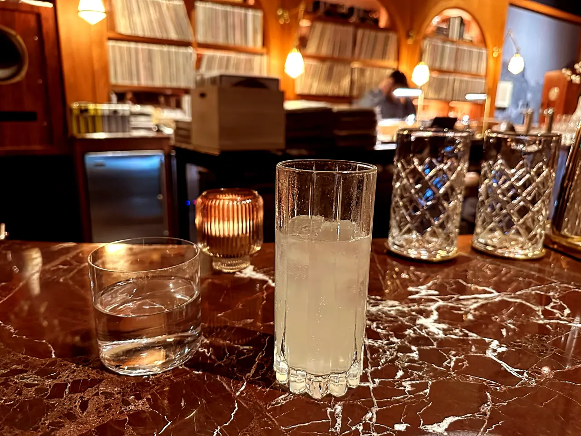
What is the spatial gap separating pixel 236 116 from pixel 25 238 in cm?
249

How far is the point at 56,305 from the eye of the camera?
0.70m

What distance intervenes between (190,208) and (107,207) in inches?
47.1

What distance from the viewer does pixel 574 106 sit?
22.4 ft

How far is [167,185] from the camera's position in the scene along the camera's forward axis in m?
3.35

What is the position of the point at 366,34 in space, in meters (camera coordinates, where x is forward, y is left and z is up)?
(4.77, -0.83, 2.00)

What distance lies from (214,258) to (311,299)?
1.47ft

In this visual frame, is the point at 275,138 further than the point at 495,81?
No

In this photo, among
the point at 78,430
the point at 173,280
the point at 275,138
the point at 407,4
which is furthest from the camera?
the point at 407,4

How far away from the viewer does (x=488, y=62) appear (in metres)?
6.00

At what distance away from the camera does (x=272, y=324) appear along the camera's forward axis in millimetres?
653

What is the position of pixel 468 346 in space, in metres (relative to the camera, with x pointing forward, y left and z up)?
(0.60, -0.25, -0.18)

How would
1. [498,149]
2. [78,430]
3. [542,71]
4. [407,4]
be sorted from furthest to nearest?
1. [542,71]
2. [407,4]
3. [498,149]
4. [78,430]

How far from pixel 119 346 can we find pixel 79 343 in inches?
4.5

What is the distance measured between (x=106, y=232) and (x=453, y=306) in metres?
3.03

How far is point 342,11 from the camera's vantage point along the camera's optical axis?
477 centimetres

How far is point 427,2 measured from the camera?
509 cm

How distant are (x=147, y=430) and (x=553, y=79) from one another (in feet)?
27.0

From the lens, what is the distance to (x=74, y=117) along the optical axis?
3.12 meters

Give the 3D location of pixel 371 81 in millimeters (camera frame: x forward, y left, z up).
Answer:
(4867, -898, 1515)

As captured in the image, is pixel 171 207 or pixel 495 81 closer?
pixel 171 207

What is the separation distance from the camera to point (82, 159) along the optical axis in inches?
120

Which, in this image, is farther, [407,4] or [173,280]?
[407,4]
